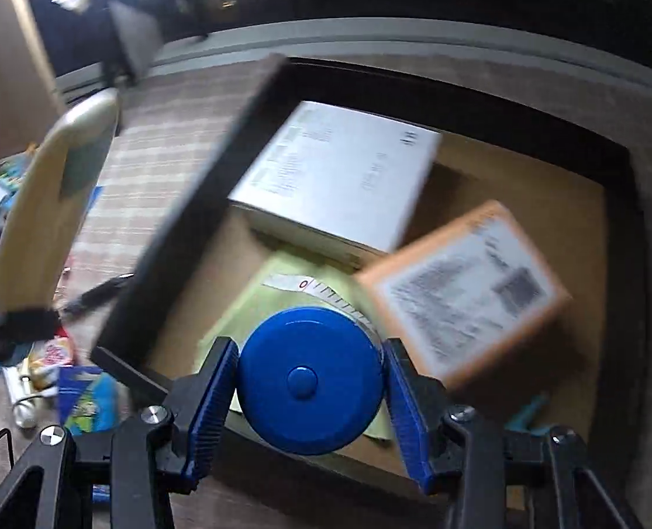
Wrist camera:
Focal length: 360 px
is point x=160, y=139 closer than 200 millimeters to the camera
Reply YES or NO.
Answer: NO
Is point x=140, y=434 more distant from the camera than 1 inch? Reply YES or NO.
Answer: YES
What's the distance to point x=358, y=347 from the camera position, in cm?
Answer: 10.9 centimeters
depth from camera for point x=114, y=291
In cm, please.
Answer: 26.6 centimeters
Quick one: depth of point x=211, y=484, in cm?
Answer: 19.9 centimeters
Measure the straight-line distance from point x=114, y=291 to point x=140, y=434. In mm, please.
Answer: 241 millimeters
